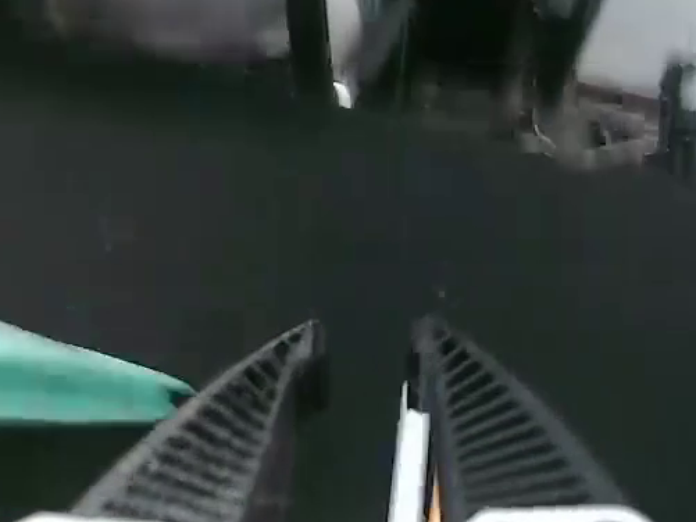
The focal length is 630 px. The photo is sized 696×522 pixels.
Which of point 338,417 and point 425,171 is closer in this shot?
point 338,417

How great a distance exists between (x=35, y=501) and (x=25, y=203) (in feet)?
0.61

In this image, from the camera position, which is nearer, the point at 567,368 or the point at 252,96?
the point at 567,368

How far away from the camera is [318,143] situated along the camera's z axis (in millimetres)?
438

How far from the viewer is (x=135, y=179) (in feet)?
1.33

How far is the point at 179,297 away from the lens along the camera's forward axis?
0.35 meters

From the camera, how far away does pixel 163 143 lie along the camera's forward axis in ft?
1.41

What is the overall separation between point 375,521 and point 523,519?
0.23 m

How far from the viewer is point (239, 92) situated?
46.9cm

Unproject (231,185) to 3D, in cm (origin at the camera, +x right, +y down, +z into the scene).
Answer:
(-7.5, -4.9, 40.8)

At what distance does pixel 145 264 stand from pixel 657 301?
0.30 m

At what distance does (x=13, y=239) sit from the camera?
1.219 ft

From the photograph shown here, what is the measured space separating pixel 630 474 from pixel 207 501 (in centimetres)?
27.6

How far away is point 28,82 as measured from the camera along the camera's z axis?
1.518 feet

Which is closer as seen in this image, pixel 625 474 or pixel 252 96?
pixel 625 474

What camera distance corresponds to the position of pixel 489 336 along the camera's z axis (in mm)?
347

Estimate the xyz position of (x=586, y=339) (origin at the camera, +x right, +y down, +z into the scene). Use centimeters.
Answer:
(13.3, 4.4, 34.9)

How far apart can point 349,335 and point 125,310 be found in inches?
4.73

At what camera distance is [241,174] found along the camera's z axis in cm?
41.5

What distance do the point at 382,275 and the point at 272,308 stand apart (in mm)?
67

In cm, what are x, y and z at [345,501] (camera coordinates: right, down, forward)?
(-0.1, 10.8, 28.9)
